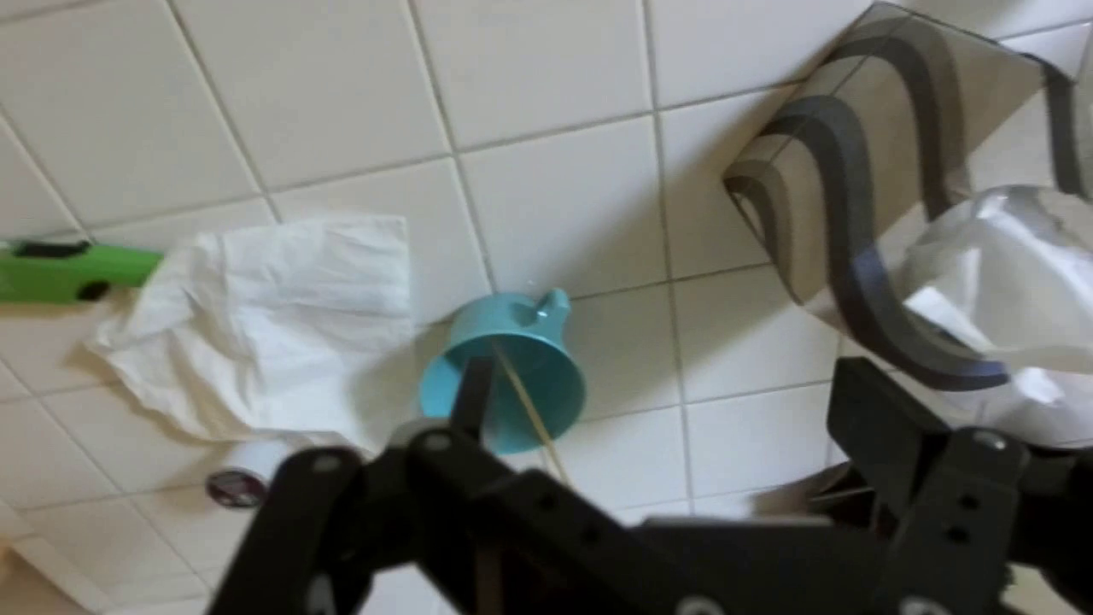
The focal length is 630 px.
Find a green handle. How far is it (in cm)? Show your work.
Position in the image: (51, 275)
Edge pixels: (81, 240), (81, 301)
Span in the image = 301 - 240 = 61 px
Actual span ~ 3.7 cm
Depth = focal length * actual span / span in the image = 630 * 3.7 / 61 = 38.2 cm
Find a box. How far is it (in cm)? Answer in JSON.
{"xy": [897, 162], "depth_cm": 24.6}
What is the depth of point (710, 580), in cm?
7.6
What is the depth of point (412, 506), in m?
0.11
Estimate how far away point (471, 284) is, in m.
0.40
